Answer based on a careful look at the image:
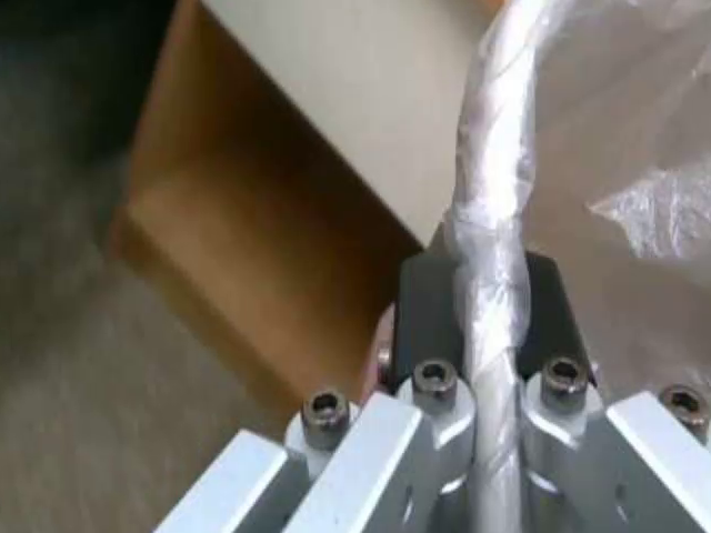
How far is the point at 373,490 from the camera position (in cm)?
7.7

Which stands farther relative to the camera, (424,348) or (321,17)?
(321,17)

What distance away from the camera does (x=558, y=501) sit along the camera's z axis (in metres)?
0.095

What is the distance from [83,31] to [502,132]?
0.740 meters

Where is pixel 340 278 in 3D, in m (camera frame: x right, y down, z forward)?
(-0.018, 0.010, 0.701)

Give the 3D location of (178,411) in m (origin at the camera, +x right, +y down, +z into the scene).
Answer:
(-0.180, 0.111, 0.583)

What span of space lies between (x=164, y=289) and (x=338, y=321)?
19.5 centimetres

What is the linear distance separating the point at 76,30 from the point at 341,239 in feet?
1.276

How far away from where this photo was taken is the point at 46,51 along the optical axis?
68.5cm

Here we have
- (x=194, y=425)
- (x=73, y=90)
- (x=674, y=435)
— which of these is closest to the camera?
(x=674, y=435)

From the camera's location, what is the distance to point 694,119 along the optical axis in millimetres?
156

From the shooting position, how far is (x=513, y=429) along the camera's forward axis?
0.099 m

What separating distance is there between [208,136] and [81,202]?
0.479 ft

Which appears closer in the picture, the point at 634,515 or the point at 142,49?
the point at 634,515

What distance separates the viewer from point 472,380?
0.104 m

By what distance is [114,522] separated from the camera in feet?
1.671

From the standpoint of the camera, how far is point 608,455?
8.3 cm

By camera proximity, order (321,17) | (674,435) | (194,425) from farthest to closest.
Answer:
1. (194,425)
2. (321,17)
3. (674,435)

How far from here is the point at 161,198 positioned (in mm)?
616

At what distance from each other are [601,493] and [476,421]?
24 millimetres

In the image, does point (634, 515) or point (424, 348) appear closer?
point (634, 515)

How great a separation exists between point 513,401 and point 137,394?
0.536 meters

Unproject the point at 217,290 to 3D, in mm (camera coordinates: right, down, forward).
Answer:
(-146, 18, 601)
